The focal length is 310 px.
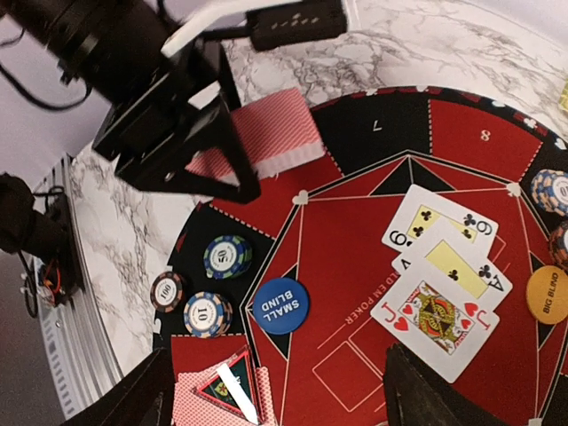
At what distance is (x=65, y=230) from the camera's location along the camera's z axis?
38.5cm

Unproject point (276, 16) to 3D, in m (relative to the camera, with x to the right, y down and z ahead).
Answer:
(0.000, -0.096, 0.131)

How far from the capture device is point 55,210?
41.9 centimetres

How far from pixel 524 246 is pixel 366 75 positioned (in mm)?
259

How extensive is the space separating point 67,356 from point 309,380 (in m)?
0.306

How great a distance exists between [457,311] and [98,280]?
38.2cm

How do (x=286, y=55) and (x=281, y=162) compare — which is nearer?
(x=281, y=162)

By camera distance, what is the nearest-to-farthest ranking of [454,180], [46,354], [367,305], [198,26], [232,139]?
[198,26], [232,139], [367,305], [454,180], [46,354]

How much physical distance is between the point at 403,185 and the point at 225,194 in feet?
0.534

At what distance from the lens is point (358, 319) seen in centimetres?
22.3

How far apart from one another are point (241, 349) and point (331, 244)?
0.381ft

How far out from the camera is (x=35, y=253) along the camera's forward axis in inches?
13.18

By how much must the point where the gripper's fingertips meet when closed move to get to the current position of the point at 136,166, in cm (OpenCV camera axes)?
(-7.3, -7.4, 5.1)

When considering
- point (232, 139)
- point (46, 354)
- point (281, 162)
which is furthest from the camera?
point (46, 354)

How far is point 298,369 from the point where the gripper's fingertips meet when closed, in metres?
0.145

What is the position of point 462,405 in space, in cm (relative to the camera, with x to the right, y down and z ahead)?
(4.5, 4.7, 5.4)

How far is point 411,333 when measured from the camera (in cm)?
20.4

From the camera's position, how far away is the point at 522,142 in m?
0.235

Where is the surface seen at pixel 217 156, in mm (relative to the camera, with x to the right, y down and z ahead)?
(-38, -35, 196)

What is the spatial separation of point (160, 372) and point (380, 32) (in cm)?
46.4

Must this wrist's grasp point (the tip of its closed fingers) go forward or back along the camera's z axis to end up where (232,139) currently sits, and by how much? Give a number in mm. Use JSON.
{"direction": "forward", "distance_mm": 60}

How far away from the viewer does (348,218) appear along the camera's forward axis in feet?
0.865

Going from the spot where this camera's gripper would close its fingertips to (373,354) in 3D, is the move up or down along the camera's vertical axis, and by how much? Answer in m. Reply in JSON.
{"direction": "down", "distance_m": 0.056}

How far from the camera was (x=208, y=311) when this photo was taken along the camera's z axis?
0.809 ft

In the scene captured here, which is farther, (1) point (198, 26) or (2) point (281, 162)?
(2) point (281, 162)

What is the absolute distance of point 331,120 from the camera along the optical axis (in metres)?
0.321
